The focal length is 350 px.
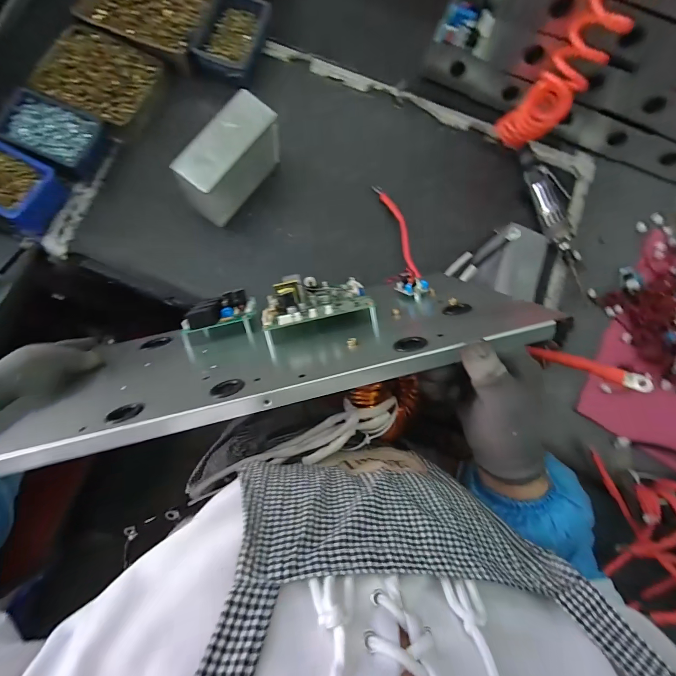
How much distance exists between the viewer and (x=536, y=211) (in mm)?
655

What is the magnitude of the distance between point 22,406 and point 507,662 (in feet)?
1.462

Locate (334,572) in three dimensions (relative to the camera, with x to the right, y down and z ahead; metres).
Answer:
(-0.002, 0.133, 0.198)

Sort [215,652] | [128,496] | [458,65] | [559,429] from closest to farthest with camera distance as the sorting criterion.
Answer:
[215,652] → [559,429] → [458,65] → [128,496]

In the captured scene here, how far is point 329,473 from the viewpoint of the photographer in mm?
278

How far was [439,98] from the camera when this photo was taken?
27.64 inches

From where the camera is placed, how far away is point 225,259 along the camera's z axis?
59.4 centimetres

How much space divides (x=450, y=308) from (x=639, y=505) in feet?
1.559

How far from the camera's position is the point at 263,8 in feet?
2.081

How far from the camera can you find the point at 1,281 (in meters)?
0.545

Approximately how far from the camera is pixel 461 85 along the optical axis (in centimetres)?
67.9

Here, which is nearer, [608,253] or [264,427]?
[264,427]

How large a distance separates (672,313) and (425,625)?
710 millimetres

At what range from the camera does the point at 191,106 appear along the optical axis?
616mm

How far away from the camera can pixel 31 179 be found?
0.549m

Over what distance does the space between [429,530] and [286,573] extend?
3.88 inches

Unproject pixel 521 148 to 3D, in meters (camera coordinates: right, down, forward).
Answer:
(0.348, -0.359, 0.659)

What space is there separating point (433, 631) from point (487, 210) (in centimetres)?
61.3

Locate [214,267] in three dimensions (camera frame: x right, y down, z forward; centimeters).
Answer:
(-20.9, -11.9, 58.8)

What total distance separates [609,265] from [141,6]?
3.356 ft

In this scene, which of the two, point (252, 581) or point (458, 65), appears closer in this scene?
point (252, 581)

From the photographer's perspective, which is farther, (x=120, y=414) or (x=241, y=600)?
(x=120, y=414)

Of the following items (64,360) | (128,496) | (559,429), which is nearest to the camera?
(64,360)
